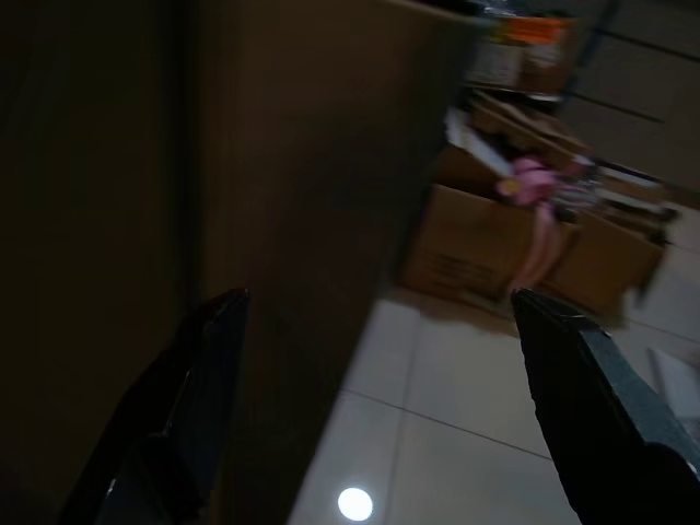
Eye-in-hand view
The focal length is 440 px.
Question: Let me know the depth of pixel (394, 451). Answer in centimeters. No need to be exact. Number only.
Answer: 83

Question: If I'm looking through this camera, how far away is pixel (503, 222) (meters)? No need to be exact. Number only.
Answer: 0.92

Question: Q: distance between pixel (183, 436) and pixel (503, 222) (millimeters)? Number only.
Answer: 928

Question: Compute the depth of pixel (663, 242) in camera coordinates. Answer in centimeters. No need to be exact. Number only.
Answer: 88

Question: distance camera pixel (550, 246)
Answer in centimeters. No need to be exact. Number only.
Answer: 92

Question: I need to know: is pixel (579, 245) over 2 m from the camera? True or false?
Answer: False

